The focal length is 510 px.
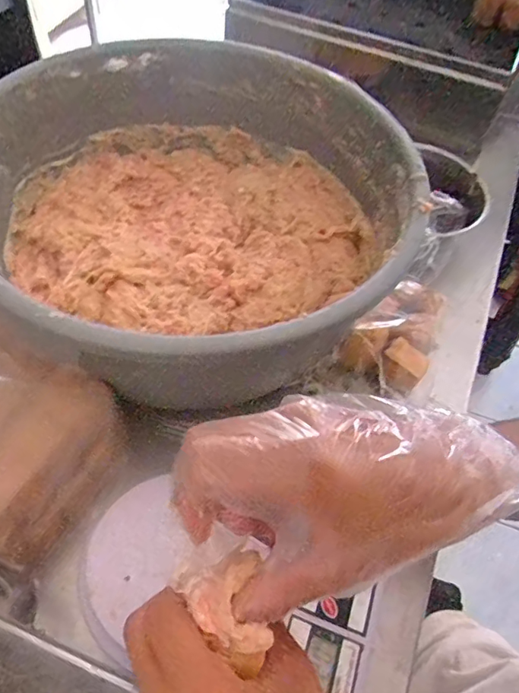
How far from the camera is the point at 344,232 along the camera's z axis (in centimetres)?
50.2

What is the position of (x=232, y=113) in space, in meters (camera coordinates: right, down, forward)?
(-0.029, -0.240, 0.566)

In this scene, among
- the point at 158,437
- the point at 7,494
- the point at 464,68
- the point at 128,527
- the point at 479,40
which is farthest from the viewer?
the point at 479,40

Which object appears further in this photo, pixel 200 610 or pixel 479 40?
pixel 479 40

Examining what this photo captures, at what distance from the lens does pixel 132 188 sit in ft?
1.786

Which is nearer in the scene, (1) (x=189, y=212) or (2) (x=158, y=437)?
(2) (x=158, y=437)

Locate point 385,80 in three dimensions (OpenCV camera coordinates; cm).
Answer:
(18.1, -38.1, 80.5)

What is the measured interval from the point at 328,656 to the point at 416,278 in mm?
359

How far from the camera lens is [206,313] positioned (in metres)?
0.429

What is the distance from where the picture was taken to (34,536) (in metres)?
0.346

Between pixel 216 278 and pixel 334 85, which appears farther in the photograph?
pixel 334 85

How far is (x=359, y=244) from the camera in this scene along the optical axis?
1.633 feet

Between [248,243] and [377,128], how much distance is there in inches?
5.91

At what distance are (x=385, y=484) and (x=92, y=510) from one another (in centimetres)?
27.6

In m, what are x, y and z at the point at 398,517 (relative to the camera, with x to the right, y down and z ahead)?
(0.058, 0.072, 0.208)

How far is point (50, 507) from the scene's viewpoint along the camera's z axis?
354mm

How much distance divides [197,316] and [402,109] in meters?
0.605

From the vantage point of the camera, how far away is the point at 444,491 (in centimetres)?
21.5

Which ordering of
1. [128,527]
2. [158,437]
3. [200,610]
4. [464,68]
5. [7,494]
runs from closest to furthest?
[200,610]
[7,494]
[128,527]
[158,437]
[464,68]

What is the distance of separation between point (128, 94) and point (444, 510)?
502mm

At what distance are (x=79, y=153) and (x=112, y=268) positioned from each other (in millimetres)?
177

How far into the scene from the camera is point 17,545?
13.00 inches

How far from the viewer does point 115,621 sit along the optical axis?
12.46 inches
